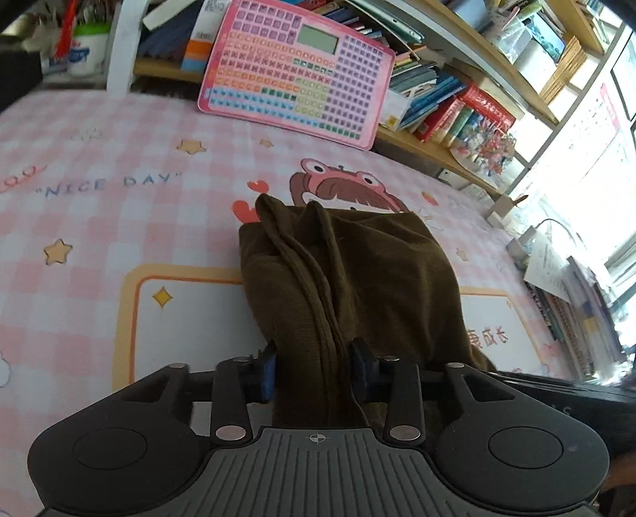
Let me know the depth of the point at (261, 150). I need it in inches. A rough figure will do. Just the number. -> 14
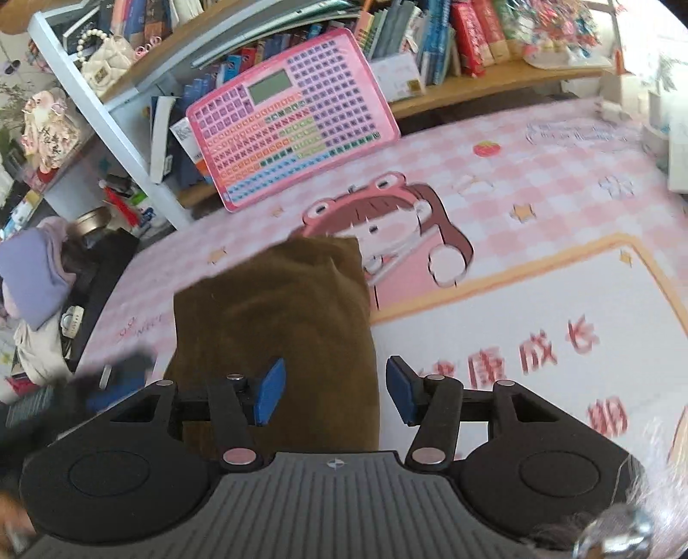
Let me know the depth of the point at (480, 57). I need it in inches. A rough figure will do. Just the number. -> 16
